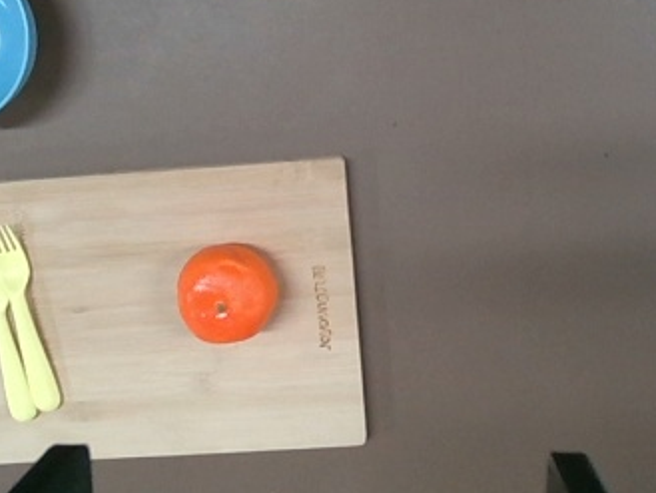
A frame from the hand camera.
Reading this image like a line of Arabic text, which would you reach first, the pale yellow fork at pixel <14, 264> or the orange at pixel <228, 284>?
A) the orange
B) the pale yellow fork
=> A
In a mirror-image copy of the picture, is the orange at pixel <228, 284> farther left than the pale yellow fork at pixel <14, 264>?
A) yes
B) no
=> A
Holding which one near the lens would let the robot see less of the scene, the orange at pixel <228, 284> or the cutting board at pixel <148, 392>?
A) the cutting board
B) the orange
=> A
